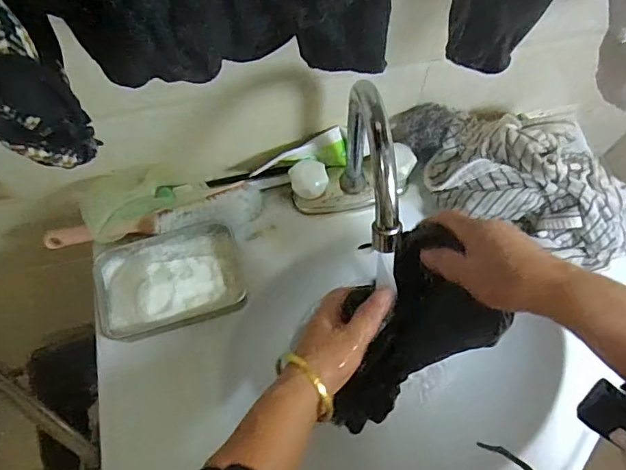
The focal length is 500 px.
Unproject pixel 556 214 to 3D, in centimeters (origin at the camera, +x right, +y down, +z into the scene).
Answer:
(24.8, -2.1, 49.5)

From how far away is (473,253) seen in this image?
0.373 m

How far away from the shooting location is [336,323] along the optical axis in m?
0.428

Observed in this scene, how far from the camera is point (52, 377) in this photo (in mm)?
1079

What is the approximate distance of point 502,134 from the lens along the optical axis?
50.4 centimetres

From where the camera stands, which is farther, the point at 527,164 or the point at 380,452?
the point at 380,452

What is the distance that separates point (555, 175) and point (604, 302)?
201mm

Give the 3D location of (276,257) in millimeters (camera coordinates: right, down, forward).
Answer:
(-43, 26, 585)

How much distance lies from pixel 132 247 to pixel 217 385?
17.2 cm

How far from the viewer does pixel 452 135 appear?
22.03 inches

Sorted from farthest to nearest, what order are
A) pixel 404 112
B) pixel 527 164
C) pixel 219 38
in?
pixel 404 112 → pixel 527 164 → pixel 219 38

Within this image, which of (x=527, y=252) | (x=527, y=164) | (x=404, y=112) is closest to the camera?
(x=527, y=252)

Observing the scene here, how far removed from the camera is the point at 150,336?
0.522m

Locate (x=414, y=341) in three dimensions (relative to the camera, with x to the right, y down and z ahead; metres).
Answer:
(0.090, 0.094, 0.437)

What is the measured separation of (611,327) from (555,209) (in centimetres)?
22.0

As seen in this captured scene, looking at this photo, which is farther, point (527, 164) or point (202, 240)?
point (202, 240)

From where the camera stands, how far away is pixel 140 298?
0.504m

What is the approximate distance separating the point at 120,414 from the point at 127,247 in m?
0.168

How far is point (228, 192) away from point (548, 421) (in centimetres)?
40.8

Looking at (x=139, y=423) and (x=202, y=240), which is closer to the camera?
(x=139, y=423)

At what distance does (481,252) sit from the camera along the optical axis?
368 millimetres

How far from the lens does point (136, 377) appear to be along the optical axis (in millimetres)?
511

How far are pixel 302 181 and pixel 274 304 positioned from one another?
15.4cm
